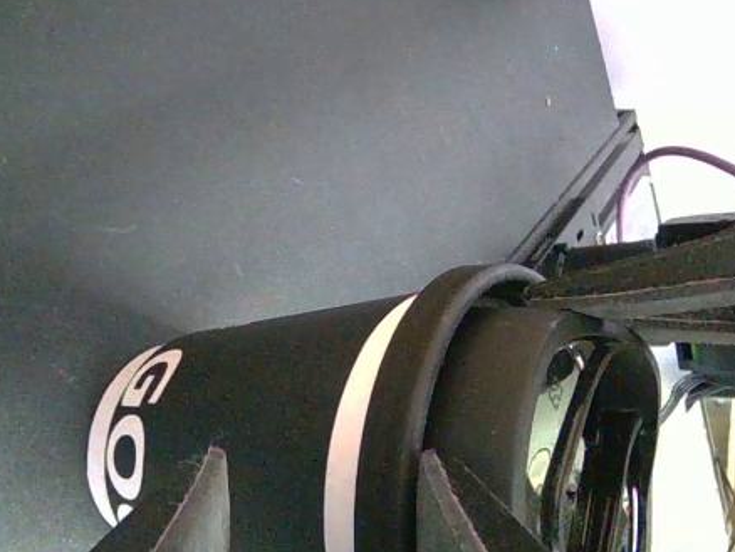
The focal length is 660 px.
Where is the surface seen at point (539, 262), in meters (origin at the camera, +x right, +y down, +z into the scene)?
(0.102, -0.008, 0.402)

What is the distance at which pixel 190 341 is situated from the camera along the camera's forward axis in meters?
0.170

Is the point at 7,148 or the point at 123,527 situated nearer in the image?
the point at 123,527

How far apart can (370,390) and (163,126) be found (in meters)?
0.129

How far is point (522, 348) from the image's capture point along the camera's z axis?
0.109 m

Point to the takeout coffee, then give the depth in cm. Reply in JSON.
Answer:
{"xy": [267, 445], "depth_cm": 11.9}

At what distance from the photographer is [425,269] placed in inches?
12.49

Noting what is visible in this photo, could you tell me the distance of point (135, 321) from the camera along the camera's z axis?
0.608 feet

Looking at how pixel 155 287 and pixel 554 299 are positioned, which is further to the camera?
pixel 155 287

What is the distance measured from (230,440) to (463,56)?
0.987 feet

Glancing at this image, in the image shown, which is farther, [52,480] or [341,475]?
[52,480]

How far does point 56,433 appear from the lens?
0.537ft

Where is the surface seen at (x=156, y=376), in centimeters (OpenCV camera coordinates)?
(-5.2, 2.5, 16.0)

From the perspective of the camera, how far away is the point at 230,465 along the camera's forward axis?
0.124 metres

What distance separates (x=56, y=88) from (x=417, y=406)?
5.32 inches

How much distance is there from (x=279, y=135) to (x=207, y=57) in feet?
0.129

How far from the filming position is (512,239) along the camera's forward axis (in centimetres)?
40.1

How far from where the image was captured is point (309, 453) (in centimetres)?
11.2
